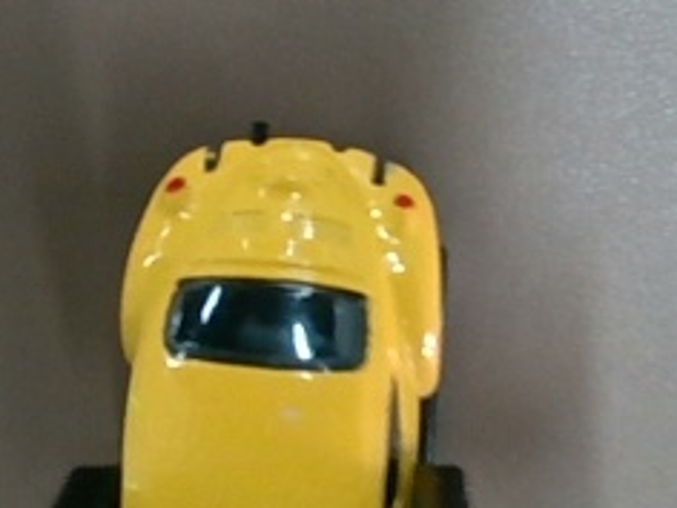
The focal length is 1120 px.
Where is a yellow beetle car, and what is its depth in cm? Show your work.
Location: (282, 294)
Edge pixels: (125, 452), (418, 463)
Apparent size = √((418 − 125)² + (463 − 452)²) = 293 px
True size ≈ 3.9 cm
Depth = focal length × true size ÷ apparent size = 1120 × 3.9 ÷ 293 = 14.9 cm
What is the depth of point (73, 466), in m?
0.179
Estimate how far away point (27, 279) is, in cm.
17.7
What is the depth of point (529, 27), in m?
0.167
